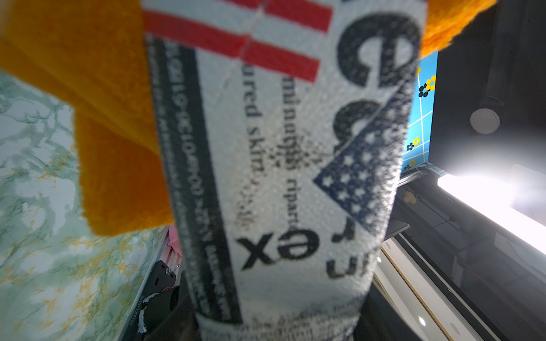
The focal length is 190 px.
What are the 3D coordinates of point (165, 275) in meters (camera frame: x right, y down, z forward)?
(-0.276, 0.256, 0.456)

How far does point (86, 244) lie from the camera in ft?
1.072

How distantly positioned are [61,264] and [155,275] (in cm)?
18.1

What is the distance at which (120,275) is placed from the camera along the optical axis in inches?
14.33

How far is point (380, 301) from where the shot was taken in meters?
0.066

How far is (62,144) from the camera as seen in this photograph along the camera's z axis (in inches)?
13.62

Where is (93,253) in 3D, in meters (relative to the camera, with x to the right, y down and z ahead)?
(-0.326, 0.151, 0.331)

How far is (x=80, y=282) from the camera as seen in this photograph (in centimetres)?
29.9

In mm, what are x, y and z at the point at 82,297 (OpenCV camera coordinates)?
(-307, 196, 294)

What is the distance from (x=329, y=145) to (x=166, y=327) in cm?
7.2

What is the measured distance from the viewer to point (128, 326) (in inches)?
13.53

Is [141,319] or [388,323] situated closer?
[388,323]

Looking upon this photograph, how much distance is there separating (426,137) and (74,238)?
3.221 feet

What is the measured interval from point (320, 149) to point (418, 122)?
78.9cm

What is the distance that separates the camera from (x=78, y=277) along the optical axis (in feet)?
0.980

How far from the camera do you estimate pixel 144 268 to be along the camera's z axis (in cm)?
42.0

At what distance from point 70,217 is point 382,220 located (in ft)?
1.530

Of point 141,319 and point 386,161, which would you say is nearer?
point 386,161

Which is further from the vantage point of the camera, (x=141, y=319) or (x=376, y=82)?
(x=141, y=319)

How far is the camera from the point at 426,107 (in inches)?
25.76

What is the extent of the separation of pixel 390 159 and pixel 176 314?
3.24 inches
